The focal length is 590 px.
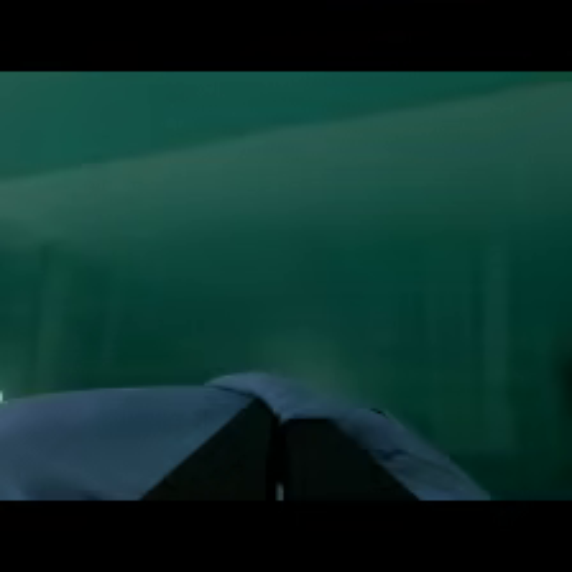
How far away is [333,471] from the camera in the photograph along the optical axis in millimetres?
113

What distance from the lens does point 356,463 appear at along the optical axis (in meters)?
0.115

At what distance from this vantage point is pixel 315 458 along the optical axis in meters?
0.119

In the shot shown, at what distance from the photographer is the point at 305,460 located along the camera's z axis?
0.391ft

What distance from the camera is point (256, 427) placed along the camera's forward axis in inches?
5.34

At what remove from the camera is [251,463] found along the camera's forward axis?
0.118 m
